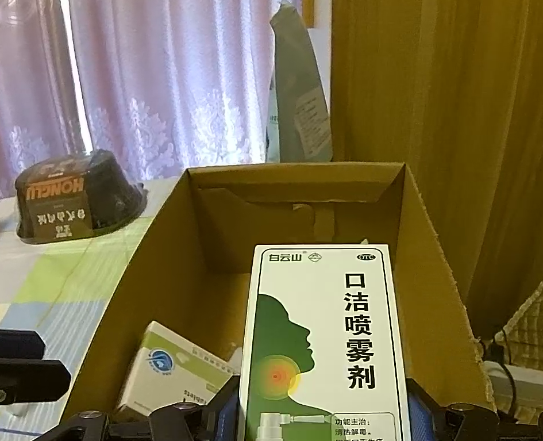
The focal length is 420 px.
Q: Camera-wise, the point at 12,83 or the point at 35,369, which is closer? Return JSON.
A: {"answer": "point at 35,369"}
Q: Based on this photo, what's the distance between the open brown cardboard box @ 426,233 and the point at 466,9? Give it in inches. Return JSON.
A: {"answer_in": 16.9}
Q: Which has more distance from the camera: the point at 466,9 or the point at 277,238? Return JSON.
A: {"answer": "point at 466,9"}
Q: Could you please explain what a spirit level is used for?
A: A spirit level is used to check whether a surface is perfectly horizontal or vertical.
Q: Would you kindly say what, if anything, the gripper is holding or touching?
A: It appears to be holding a white and green box with Chinese writing and a picture of a head in profile.
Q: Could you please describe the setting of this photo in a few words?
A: Indoors, at a table near curtains
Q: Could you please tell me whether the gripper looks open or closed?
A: Partly open, around a box
